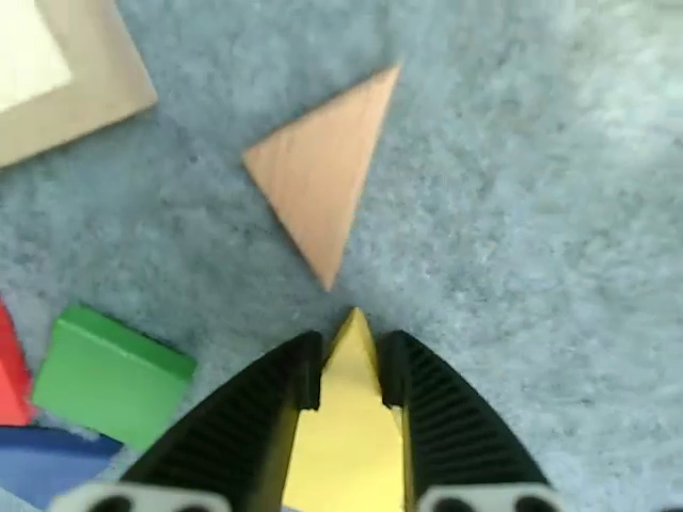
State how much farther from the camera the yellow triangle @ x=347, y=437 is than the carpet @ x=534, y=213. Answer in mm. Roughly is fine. About 25 millimetres.
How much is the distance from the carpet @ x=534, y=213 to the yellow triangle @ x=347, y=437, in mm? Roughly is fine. About 72 millimetres.
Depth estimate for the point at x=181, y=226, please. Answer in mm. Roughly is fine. About 112 millimetres.
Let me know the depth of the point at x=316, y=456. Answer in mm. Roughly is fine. About 129 millimetres.
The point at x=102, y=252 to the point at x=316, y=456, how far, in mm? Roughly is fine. About 76 millimetres.
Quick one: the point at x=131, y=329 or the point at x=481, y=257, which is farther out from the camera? The point at x=131, y=329.
